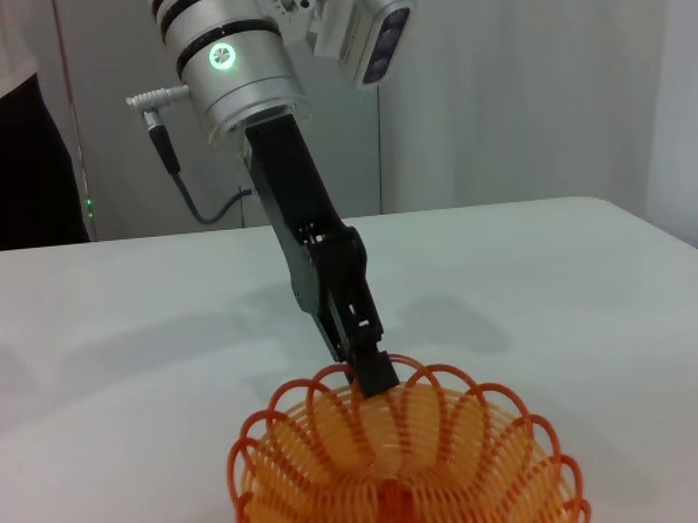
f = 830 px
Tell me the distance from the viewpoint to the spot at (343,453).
Close to 38.8 centimetres.
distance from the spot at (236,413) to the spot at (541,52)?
Around 90.3 centimetres.
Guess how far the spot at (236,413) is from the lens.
It's 47.6 centimetres away.
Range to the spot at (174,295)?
Estimated at 62.9 centimetres.
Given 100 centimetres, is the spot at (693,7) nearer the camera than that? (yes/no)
yes
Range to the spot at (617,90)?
102.7 centimetres, roughly.
